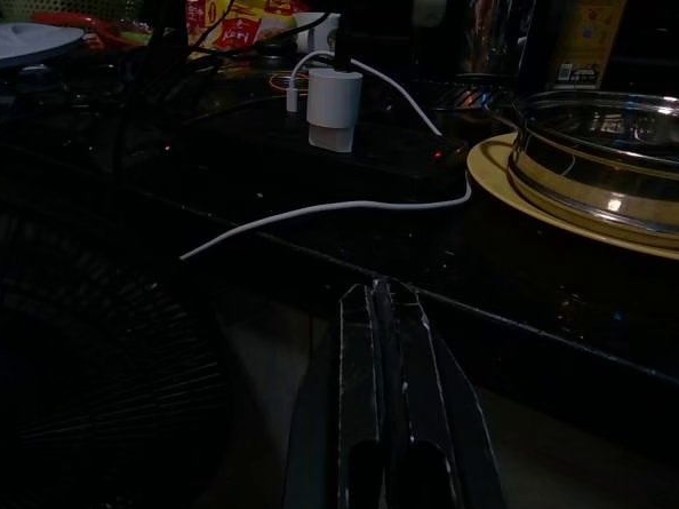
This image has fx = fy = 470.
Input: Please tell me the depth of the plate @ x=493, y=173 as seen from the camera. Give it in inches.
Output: ~12.0 inches
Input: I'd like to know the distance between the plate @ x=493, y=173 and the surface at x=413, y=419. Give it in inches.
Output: ~10.5 inches
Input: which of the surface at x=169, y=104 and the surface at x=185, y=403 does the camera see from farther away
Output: the surface at x=169, y=104
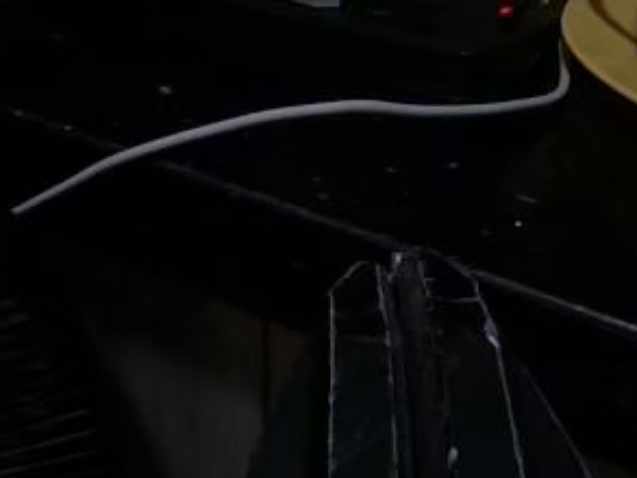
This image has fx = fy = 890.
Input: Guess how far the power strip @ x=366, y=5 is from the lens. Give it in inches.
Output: ~12.2 inches
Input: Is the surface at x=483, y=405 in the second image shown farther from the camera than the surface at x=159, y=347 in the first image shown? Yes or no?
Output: no
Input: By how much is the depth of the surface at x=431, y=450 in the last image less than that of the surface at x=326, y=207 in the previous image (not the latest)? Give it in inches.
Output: 8.4 inches
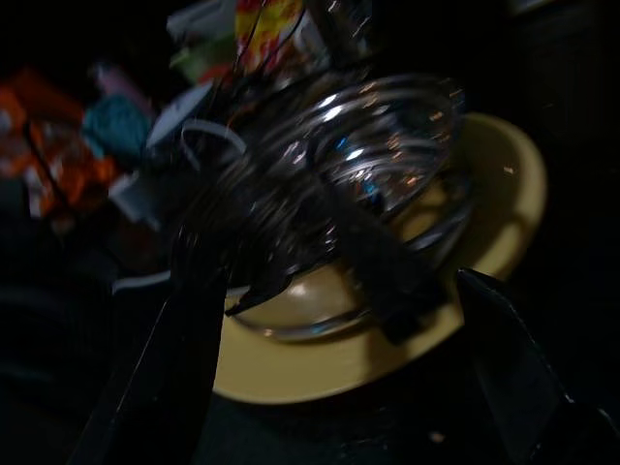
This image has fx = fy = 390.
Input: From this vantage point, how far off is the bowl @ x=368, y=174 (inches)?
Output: ~8.5 inches
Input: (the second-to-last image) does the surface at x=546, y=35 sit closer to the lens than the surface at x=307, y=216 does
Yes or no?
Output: no
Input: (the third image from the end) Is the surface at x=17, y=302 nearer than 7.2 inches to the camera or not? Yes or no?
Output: no
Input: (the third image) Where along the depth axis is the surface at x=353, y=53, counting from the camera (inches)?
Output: ~14.8 inches
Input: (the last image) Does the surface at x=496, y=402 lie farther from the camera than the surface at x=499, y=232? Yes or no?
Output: no
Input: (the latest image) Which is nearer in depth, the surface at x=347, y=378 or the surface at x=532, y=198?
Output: the surface at x=347, y=378
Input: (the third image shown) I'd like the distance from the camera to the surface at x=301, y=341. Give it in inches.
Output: ~6.5 inches
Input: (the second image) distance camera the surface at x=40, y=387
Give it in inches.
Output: ~12.8 inches
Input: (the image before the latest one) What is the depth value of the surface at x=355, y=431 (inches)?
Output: ~3.0 inches
